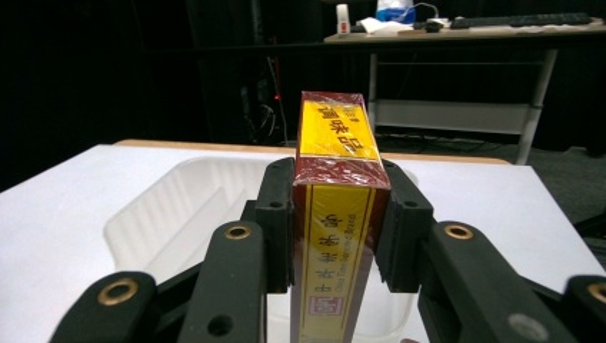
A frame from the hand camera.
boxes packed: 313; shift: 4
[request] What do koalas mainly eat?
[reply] Eucalyptus leaves
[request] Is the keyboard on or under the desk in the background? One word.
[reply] On
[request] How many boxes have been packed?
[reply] 313 boxes
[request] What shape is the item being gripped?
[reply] It is a tall, narrow rectangular box.
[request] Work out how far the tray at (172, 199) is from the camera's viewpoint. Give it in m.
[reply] It's about 0.31 m away.
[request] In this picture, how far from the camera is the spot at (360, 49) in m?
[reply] It's 1.05 m away.
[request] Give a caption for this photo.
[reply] A black robotic gripper holds an upright packaged item above a white table.
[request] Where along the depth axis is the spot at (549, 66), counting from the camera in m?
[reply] 1.41 m or so.
